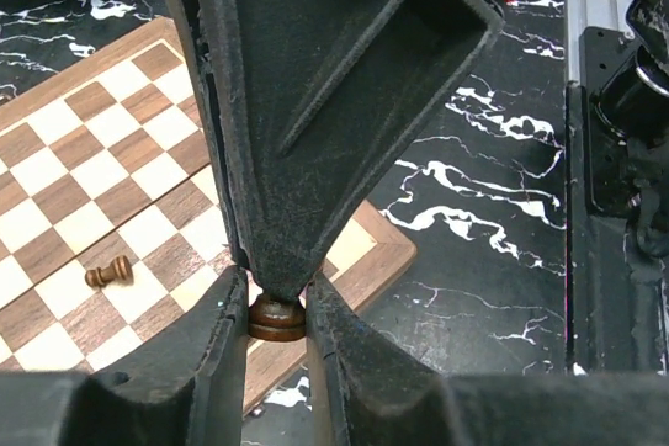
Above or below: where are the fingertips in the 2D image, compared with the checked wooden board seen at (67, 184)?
Below.
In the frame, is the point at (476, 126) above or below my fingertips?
Above.
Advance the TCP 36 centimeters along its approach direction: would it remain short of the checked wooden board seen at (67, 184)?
Nope.
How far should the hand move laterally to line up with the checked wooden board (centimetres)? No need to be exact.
Left: 15 centimeters.
